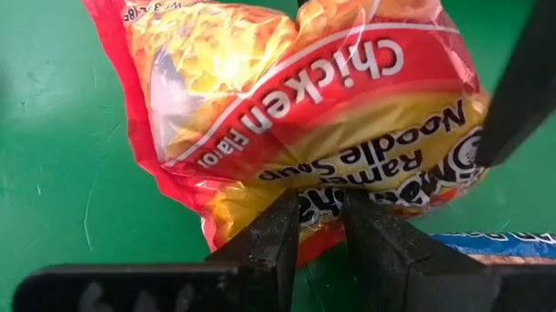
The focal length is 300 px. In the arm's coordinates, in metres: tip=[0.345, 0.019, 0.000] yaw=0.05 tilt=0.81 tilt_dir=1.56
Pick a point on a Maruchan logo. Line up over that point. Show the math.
Maruchan logo: pixel (319, 206)
Spot straight below the gripper: (322, 202)
Gap right in the picture ≈ -0.003 m
Gap up in the picture ≈ -0.005 m
Picture right, in the arm's axes = (cos(yaw), sin(yaw)) = (cos(0.05), sin(0.05)) = (0.999, 0.050)
Picture up, in the arm's axes = (-sin(yaw), cos(yaw)) = (-0.050, 0.999)
Move = gap right × picture right + gap up × picture up = -0.003 × (0.999, 0.050) + (-0.005) × (-0.050, 0.999) = (-0.003, -0.005) m
New position = tip + move = (0.345, 0.019) + (-0.003, -0.005) = (0.342, 0.014) m
Length of the move = √((-0.003)² + (-0.005)²) = 0.006 m
Already lined up (within 0.02 m)? 0.006 < 0.02, so yes
